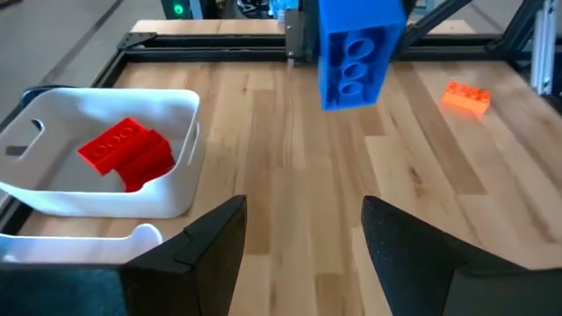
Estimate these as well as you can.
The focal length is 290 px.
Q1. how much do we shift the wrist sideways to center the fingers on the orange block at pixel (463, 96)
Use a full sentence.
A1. Measured left/right from the fingertips, the orange block at pixel (463, 96) sits 27.0 centimetres right.

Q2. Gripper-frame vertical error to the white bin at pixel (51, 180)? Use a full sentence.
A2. The up/down move of the end effector in its own frame that lines it up with the white bin at pixel (51, 180) is 8.2 centimetres down.

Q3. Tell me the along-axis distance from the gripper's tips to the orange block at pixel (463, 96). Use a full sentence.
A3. Ignoring sideways offset, the orange block at pixel (463, 96) is ahead of the fingertips along the approach axis by 35.3 centimetres.

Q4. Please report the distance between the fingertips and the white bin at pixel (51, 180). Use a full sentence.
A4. The separation between the fingertips and the white bin at pixel (51, 180) measures 36.8 centimetres.

